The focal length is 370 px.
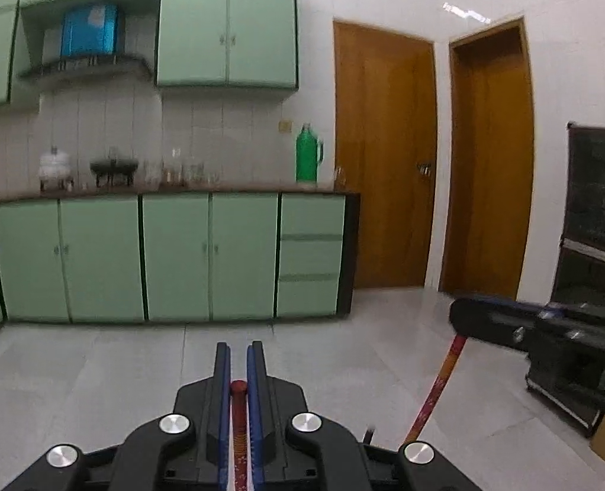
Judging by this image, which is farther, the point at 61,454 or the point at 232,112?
the point at 232,112

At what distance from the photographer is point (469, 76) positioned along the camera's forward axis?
8.219 ft

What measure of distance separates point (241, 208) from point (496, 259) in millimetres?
1845

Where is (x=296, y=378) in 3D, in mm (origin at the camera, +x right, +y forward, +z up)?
(-15, 1566, -600)

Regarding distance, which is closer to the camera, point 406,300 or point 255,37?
point 255,37

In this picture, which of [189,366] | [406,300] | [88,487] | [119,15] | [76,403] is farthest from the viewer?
[406,300]

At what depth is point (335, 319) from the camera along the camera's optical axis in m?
2.247

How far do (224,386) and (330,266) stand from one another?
78.99 inches

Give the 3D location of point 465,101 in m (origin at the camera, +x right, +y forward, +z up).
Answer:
(1.351, 2.550, 1.139)

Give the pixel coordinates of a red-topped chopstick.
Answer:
(239, 454)

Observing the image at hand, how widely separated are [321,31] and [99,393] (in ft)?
8.602

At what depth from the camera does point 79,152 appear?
6.699ft

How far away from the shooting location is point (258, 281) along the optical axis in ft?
6.578

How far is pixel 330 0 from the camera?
89.23 inches

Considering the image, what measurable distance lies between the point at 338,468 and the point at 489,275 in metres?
2.784

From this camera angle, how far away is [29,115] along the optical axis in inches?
73.56

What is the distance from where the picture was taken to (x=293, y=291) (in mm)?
2070

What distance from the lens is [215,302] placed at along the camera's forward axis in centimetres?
196.8
